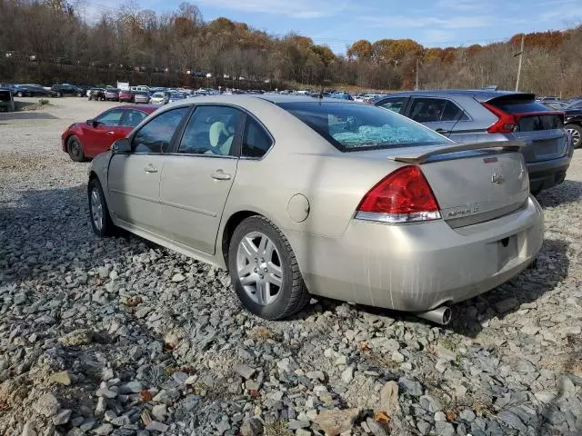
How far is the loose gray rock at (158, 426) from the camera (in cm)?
242.6
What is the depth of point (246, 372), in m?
2.88
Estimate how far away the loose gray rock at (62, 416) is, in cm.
238.3
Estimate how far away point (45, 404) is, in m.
2.43
